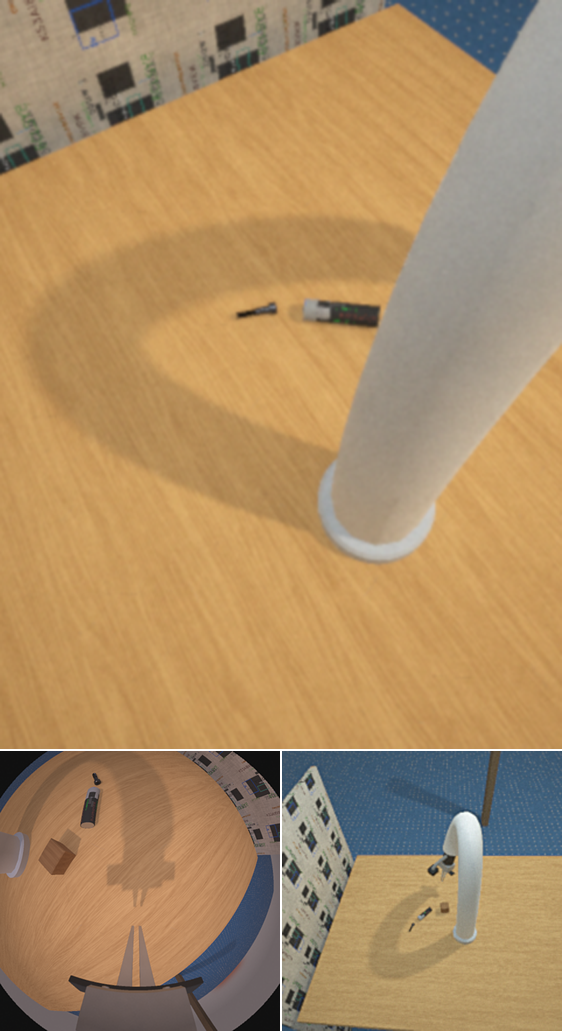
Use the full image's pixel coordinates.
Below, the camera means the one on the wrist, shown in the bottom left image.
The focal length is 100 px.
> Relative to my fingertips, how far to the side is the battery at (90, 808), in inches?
Maybe 2.4 in to the left.
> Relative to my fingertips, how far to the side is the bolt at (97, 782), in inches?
Maybe 2.7 in to the left.
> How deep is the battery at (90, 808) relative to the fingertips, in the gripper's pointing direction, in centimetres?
2.6 cm from the fingertips.
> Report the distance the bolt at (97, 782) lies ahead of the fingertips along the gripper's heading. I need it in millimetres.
It's 52 mm.
